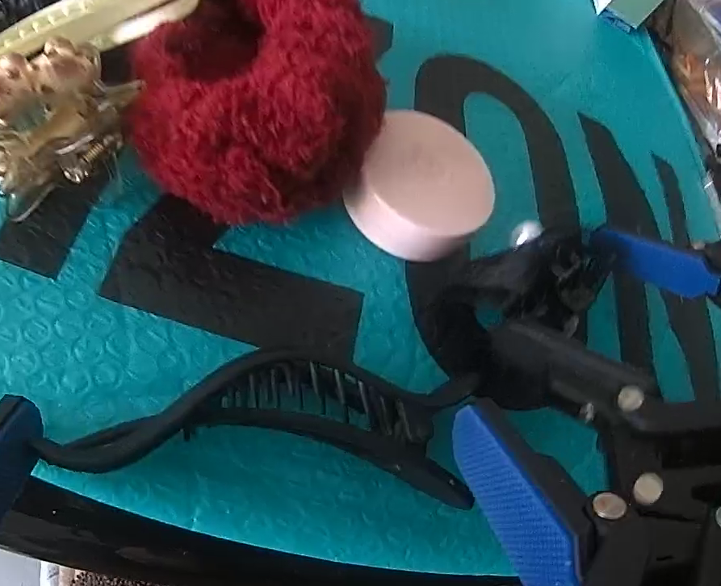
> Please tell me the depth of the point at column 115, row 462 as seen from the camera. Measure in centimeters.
9.1 centimeters.
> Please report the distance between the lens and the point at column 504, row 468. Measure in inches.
3.6 inches.
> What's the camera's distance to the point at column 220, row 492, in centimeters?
11.0 centimeters.
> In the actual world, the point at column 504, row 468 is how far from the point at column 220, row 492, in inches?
2.5 inches.
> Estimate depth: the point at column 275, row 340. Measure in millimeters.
131 millimeters.
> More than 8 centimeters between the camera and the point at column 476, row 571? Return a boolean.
True
